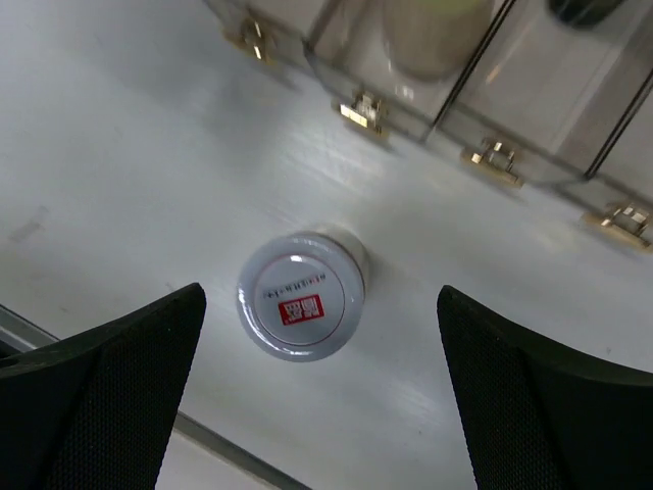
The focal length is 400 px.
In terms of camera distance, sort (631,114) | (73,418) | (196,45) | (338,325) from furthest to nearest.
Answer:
1. (196,45)
2. (631,114)
3. (338,325)
4. (73,418)

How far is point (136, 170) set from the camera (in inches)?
11.50

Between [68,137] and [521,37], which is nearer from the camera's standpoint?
[521,37]

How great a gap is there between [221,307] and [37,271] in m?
0.153

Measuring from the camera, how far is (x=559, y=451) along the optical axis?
0.223 feet

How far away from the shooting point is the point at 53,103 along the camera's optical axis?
29.6cm

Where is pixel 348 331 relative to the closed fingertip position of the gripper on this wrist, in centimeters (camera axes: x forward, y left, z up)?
(3.6, -1.2, -2.2)

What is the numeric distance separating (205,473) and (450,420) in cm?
18.6

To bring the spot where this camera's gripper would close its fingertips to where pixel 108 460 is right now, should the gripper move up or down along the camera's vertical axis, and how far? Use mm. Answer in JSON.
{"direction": "down", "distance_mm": 29}

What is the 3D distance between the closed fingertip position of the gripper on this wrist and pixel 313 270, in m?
0.037

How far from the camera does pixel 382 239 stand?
275 mm

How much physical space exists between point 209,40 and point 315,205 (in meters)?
0.137

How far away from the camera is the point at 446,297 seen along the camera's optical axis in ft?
0.449

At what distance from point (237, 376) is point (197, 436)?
5.8 centimetres

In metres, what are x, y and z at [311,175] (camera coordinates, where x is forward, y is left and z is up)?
(0.277, 0.016, 0.046)

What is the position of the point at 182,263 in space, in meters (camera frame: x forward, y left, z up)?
(0.294, 0.113, -0.016)

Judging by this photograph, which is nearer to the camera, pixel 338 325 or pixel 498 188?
pixel 338 325

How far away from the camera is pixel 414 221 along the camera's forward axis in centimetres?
27.1

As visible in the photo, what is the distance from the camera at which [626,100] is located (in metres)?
0.249

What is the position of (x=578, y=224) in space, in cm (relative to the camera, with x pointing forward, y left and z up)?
(25.8, -15.8, 1.2)

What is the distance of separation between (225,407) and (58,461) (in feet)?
0.798

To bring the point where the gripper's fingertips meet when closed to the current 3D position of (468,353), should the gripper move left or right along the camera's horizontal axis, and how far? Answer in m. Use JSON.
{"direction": "right", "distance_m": 0.044}

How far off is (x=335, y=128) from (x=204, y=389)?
0.214m

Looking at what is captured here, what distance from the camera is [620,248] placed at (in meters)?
0.256

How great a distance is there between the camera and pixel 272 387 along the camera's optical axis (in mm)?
293

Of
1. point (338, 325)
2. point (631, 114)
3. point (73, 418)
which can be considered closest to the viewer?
point (73, 418)

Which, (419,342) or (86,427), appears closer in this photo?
(86,427)
